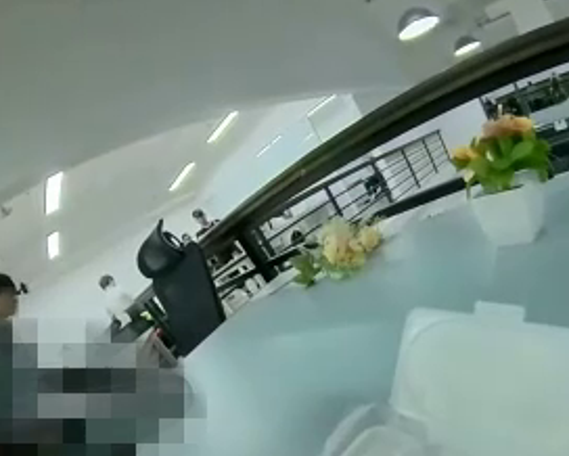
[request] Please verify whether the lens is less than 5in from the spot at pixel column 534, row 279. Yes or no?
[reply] no
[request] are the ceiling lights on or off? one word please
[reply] on
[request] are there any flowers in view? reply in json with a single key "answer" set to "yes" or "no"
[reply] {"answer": "yes"}
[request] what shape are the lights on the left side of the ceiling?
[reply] long thin rectangles
